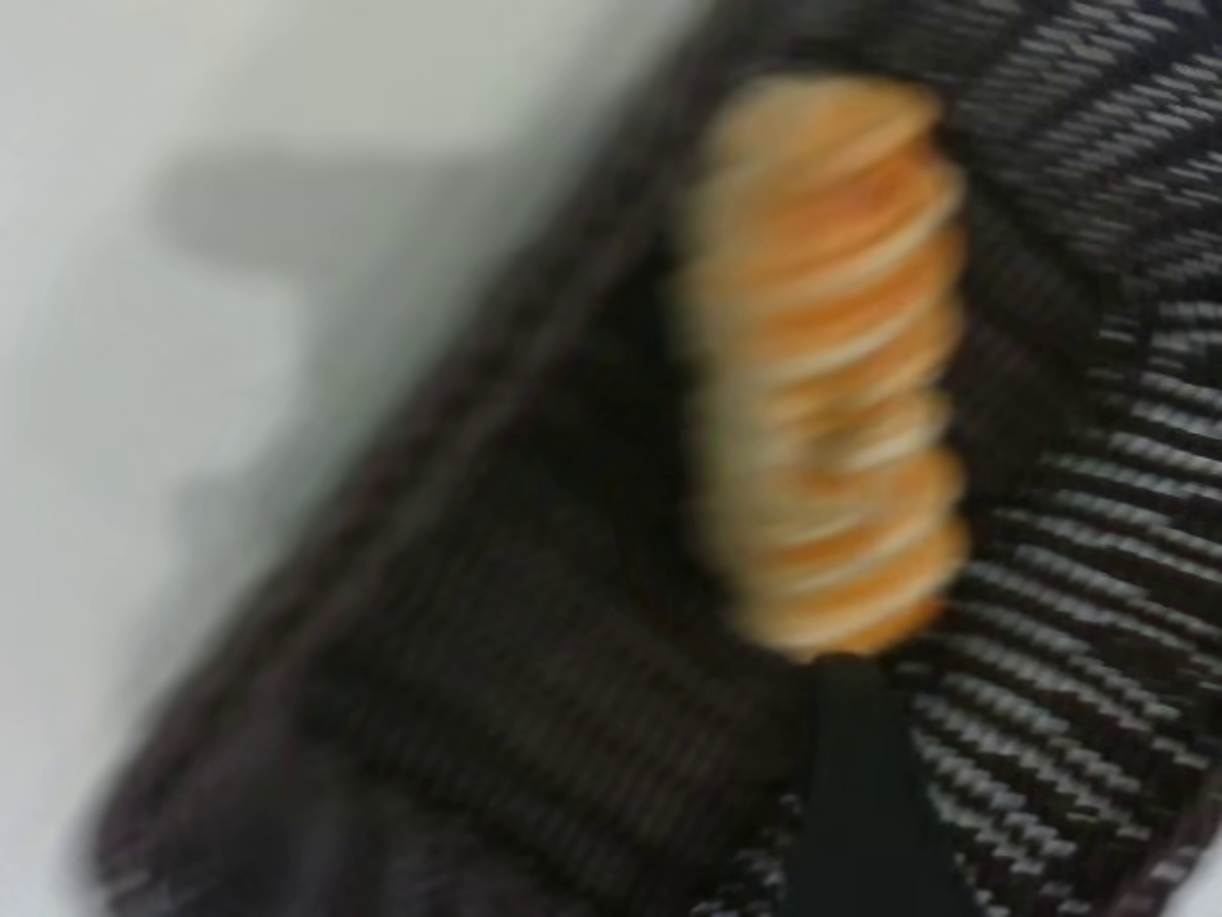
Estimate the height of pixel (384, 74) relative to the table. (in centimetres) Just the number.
0.0
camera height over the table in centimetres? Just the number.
31.9
